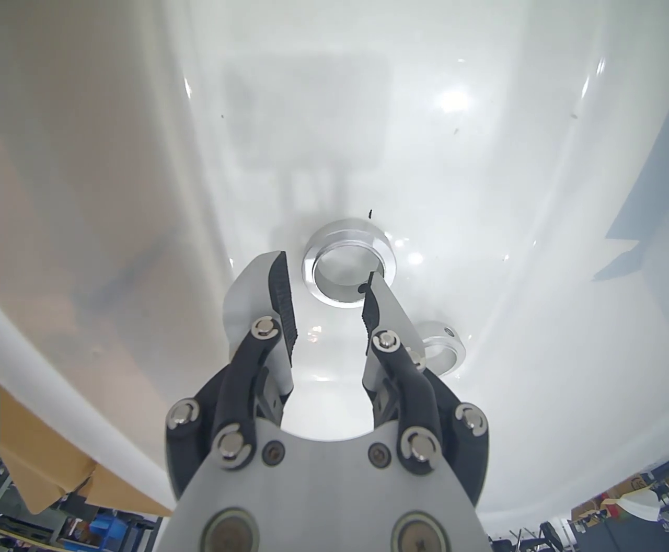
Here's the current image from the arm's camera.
measured depth of the point at (156, 81):
4 inches
the point at (124, 202)/the point at (358, 442) closer to camera:
the point at (358, 442)
nearest to cam (the point at (554, 314)|the point at (305, 138)):
the point at (305, 138)
Euclidean the point at (156, 81)–the point at (554, 314):
10 inches
camera range to the point at (534, 228):
5 inches
the point at (290, 177) distance from viewpoint:
5 inches
